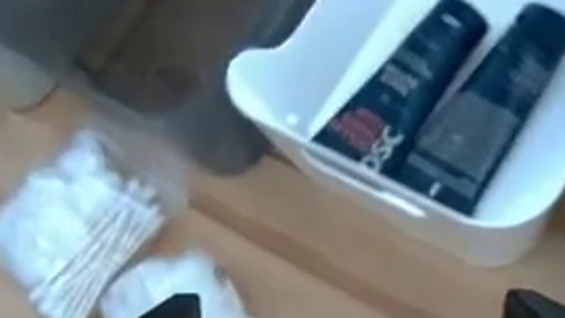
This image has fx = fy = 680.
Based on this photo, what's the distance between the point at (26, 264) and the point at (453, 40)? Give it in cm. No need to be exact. My estimate is 23 centimeters.
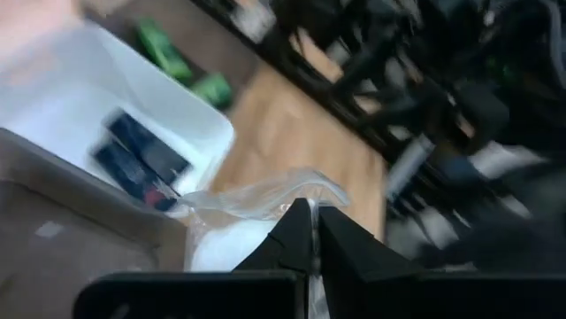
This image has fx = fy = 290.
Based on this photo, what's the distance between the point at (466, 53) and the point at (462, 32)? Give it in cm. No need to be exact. My estimate is 2 centimeters.
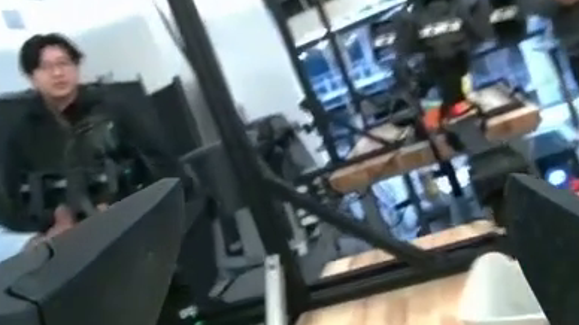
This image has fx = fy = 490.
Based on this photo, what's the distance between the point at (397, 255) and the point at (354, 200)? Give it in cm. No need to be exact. My estimate is 125 centimeters.
